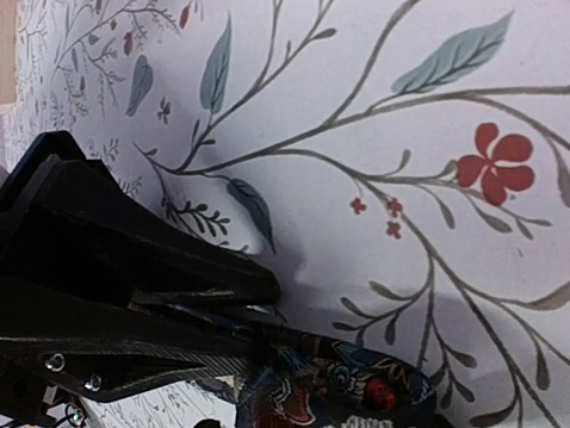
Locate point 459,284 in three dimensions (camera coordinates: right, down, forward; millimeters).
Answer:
(37, 15, 79)

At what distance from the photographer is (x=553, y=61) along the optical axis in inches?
2.24

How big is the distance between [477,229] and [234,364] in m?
0.069

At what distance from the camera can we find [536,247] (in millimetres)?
66

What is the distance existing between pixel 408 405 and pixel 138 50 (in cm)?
16.8

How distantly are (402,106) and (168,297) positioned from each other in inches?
3.90

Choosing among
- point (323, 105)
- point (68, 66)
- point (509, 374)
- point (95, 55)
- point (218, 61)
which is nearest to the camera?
point (509, 374)

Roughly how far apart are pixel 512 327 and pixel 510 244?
17mm

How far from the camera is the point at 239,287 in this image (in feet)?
0.370

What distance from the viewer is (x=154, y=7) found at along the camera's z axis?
14.8 cm

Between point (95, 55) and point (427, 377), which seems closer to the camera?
point (427, 377)

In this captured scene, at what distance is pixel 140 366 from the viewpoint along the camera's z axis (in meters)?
0.121

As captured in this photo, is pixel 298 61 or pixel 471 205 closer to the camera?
pixel 471 205

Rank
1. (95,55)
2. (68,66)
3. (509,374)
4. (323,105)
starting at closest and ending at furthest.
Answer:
1. (509,374)
2. (323,105)
3. (95,55)
4. (68,66)

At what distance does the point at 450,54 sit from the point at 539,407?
7.6 cm

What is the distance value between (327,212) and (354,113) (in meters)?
0.026

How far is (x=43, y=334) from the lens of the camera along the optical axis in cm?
9.0

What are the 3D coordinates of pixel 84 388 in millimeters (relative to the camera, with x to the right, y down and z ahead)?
(-70, 58, 119)

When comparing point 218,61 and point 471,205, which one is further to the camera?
point 218,61

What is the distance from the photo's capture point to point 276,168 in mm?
113

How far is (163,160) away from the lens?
0.159 meters

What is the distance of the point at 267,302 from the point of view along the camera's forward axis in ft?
0.384

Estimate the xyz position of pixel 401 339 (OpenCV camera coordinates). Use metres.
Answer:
(0.028, 0.030, 0.093)
